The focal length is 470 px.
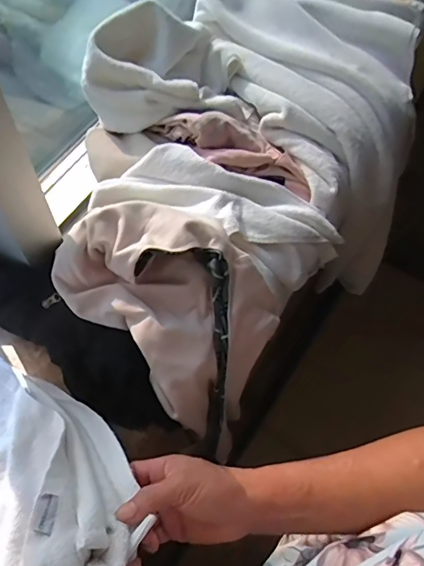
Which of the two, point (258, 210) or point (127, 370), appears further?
point (258, 210)

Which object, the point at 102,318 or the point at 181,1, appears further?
the point at 181,1

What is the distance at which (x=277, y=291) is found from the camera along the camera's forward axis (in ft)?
2.259

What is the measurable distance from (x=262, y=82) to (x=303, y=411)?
991 millimetres

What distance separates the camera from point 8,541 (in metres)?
0.461

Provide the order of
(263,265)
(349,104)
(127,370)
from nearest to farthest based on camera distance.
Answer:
(127,370) < (263,265) < (349,104)

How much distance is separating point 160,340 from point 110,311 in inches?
2.79

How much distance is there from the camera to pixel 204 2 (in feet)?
2.705

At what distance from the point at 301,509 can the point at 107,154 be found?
57.1 cm

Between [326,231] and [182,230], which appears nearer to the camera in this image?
[182,230]

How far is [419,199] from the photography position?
158.5 cm

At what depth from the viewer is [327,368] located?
4.379 ft

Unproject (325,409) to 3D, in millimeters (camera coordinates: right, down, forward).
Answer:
(343, 387, 1435)

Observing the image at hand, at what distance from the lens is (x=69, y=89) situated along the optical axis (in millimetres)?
775

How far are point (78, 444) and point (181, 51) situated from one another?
0.616 m

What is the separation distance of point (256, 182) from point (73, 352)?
0.357m

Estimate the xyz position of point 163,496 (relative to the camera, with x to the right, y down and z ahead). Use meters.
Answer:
(-0.041, 0.180, 0.381)

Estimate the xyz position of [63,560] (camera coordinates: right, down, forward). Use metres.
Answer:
(-0.114, 0.213, 0.337)

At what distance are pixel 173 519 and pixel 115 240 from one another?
30.2 centimetres

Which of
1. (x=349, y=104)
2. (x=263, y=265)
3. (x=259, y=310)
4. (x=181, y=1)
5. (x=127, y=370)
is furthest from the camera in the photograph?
(x=181, y=1)

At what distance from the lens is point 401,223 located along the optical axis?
5.626 ft

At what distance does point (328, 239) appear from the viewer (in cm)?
71.1

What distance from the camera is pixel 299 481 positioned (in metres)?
0.401
